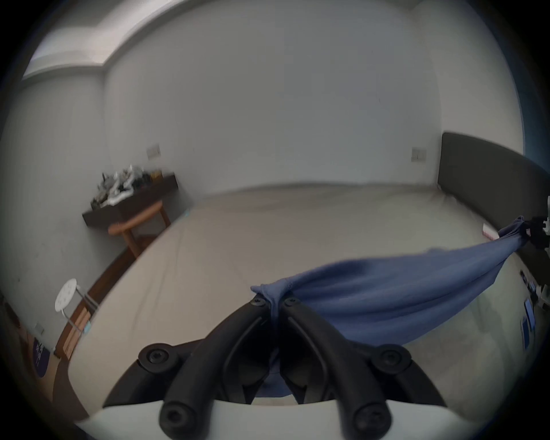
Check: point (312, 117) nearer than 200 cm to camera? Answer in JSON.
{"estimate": true}
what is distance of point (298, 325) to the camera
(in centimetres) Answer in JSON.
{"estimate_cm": 6.7}
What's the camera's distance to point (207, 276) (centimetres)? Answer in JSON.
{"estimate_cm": 47.3}
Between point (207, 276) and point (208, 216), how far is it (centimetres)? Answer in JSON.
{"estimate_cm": 48.6}
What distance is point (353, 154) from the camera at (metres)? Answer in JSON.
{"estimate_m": 0.983}
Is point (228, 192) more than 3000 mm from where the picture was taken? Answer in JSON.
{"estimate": false}
